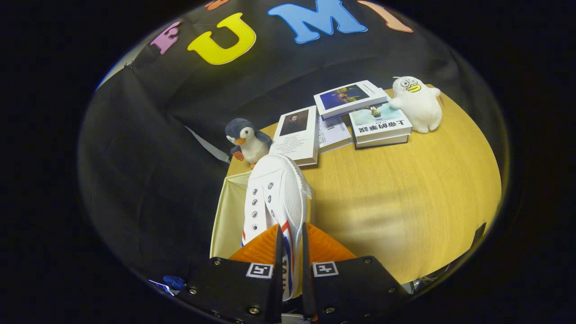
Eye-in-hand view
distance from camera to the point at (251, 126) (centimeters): 49
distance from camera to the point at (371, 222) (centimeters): 30
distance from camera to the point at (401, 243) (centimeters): 22
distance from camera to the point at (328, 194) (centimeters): 40
